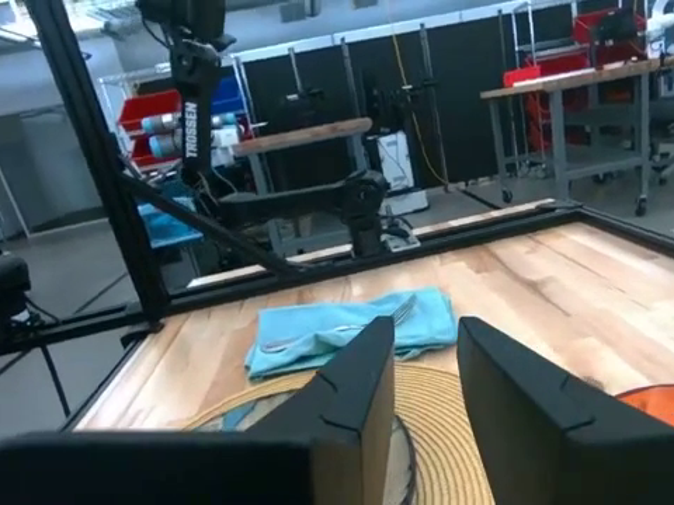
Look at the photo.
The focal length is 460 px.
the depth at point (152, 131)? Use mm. 2514 mm
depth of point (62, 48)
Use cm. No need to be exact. 64 cm
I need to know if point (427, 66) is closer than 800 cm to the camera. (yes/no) yes
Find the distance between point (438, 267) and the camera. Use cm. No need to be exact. 70 cm
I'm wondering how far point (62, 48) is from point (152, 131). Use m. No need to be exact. 2.00 m
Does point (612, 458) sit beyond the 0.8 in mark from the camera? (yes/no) yes
